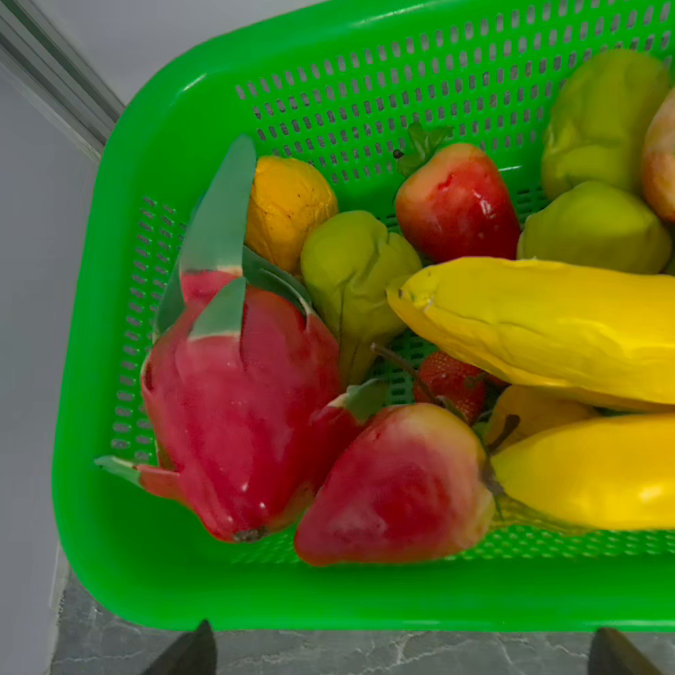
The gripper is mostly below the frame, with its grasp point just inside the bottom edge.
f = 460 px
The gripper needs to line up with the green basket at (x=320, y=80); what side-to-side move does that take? left by 33 mm
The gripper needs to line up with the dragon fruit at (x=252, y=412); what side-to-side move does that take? left by 52 mm
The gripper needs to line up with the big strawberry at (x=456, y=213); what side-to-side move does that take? right by 38 mm
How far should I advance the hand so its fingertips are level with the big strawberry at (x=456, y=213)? ~191 mm
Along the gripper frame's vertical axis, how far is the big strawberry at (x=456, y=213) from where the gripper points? up by 61 mm
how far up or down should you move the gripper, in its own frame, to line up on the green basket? up by 120 mm
